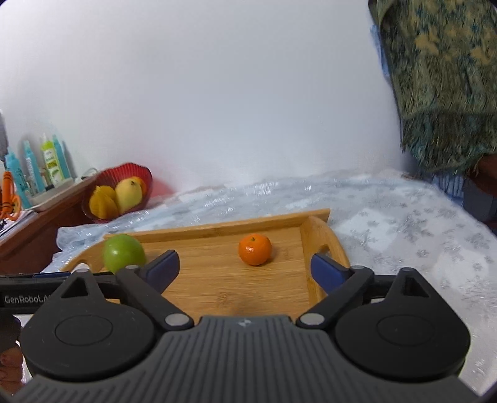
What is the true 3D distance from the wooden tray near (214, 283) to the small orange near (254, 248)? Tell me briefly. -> Best guess: 6 centimeters.
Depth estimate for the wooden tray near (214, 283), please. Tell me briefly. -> Approximately 24 centimeters.
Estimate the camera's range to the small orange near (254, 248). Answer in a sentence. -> The small orange near (254, 248) sits about 25 centimeters away.
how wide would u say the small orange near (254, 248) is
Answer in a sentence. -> I'd say 4 centimeters.
